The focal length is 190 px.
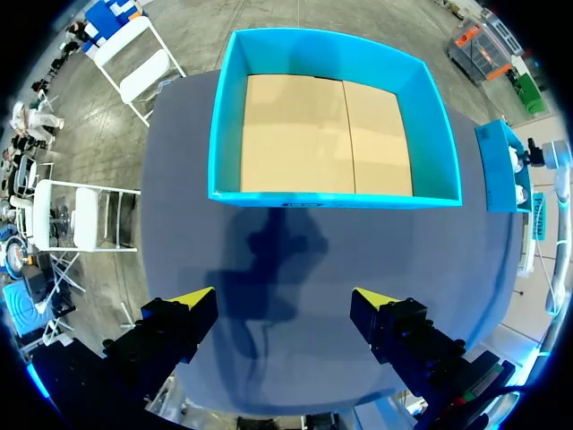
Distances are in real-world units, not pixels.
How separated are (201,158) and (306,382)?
1.886ft

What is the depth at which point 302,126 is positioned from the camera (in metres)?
0.329

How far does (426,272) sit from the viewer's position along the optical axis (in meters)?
0.350

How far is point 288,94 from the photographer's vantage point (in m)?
0.325

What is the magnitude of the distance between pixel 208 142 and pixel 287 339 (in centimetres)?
43.5

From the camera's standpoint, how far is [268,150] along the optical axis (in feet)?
1.079

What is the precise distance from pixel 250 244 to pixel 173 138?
0.280 meters

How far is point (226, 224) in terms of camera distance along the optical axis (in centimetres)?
33.4

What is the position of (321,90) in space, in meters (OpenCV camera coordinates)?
(0.078, -0.273, 0.327)

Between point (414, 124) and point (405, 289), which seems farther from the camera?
point (405, 289)

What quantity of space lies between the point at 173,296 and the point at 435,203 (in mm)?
507

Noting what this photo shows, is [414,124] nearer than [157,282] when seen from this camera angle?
Yes

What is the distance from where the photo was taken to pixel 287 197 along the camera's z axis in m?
0.195

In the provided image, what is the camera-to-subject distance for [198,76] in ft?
1.066

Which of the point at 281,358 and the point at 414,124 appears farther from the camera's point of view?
the point at 281,358

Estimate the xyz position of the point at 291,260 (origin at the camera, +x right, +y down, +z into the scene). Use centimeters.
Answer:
(1.2, 7.4, 33.9)

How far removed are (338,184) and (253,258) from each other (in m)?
0.207

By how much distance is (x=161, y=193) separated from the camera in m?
0.328

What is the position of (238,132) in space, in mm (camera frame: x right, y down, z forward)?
(-79, -149, 293)

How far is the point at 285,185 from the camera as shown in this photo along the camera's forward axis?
33.3 cm

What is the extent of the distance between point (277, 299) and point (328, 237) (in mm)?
152
